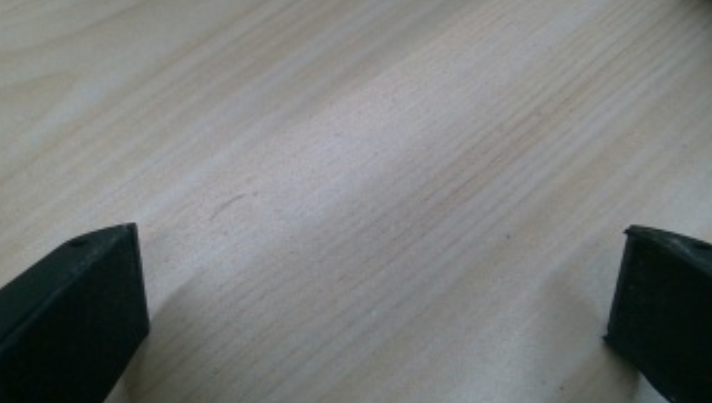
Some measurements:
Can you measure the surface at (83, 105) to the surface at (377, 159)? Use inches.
They're about 3 in apart.
